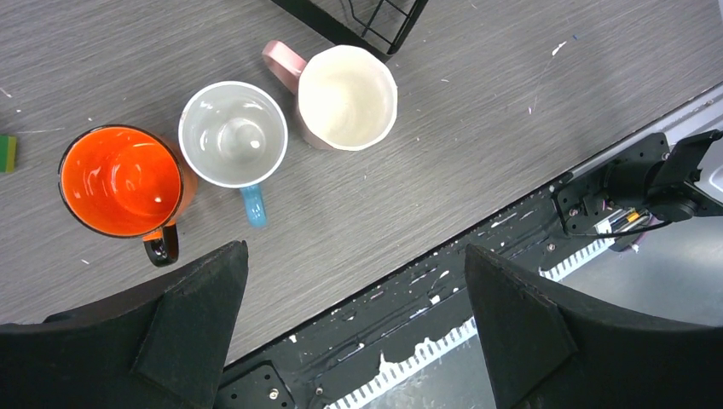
* **the orange cup near [129, 182] side relative to gripper (left/right):** left
* **gripper tip distance to the pink cup near [342, 85] (centimetres):** 21.2
* **fingertip plane to the dish rack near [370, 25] (centimetres):** 31.6
* **the light blue cup near [232, 123] distance from lens (centimetres):** 37.1
